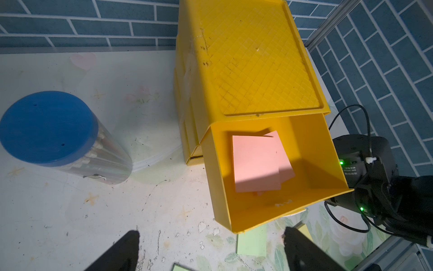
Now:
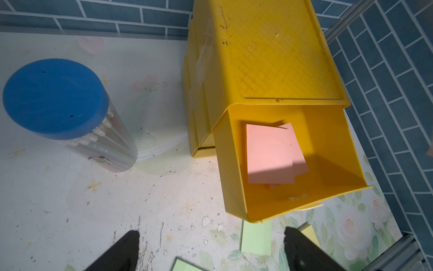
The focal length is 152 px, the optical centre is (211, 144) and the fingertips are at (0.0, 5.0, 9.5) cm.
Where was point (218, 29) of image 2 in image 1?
[199, 50]
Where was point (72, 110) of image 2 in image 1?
[63, 139]
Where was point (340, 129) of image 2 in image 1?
[322, 134]
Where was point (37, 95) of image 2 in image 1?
[30, 127]
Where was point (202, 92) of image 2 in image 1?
[190, 106]
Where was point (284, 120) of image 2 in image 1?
[270, 127]
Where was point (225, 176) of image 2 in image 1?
[212, 187]
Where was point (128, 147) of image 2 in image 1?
[122, 161]
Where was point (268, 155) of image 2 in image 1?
[255, 164]
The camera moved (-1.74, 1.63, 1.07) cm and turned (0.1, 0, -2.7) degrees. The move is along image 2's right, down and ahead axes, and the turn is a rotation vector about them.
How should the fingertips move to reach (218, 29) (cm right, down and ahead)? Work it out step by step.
Same point in image 1: (199, 50)
Lens distortion: small
With the camera's turn undone = (199, 50) rotated by (-0.1, 0, 2.7) degrees = (203, 50)
Parallax in y = 50 − 29 = 21 px
Pixels from centre = 50 − 144 = -94 px
Depth = (focal length × move down − pixels from centre × move ahead) ÷ parallax = (152 × 1.63 − (-94) × 1.07) ÷ 21 = (247.76 − (-100.58)) ÷ 21 = 348.34 ÷ 21 = 16.6 cm
Right of the camera ≈ 0.7 cm
Down from the camera ≈ -11.9 cm
From the fingertips = (right, down, depth) − fingertips = (0.7, -11.9, 16.6) − (0.0, 5.0, 9.5) = (0.7, -16.9, 7.1) cm
Between the fingers? no
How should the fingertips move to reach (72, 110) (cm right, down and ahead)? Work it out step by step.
Same point in image 1: (63, 139)
Lens distortion: small
With the camera's turn undone = (63, 139) rotated by (-0.1, 0, 2.7) degrees = (63, 132)
Parallax in y = 132 − 110 = 22 px
Pixels from centre = 132 − 144 = -12 px
Depth = (focal length × move down − pixels from centre × move ahead) ÷ parallax = (152 × 1.63 − (-12) × 1.07) ÷ 22 = (247.76 − (-12.84)) ÷ 22 = 260.6 ÷ 22 = 11.8 cm
Right of the camera ≈ -10.8 cm
Down from the camera ≈ -2.5 cm
From the fingertips = (right, down, depth) − fingertips = (-10.8, -2.5, 11.8) − (0.0, 5.0, 9.5) = (-10.8, -7.5, 2.3) cm
Between the fingers? no
